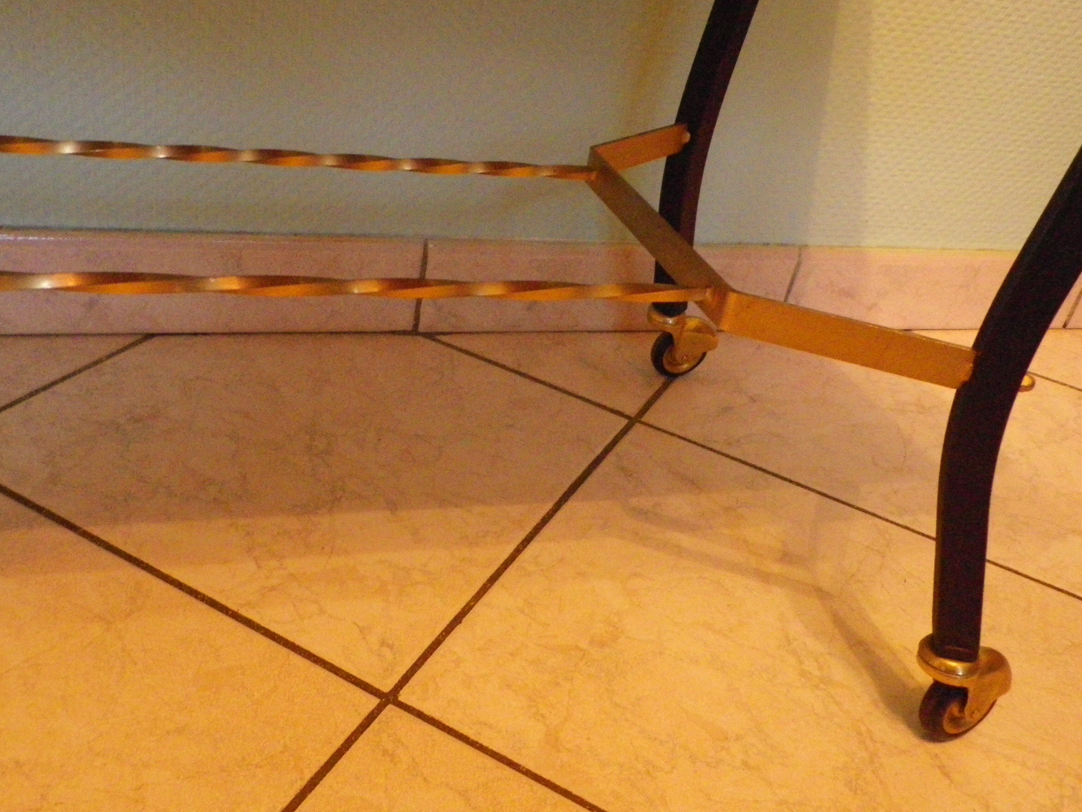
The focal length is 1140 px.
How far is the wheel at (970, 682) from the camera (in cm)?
56.8
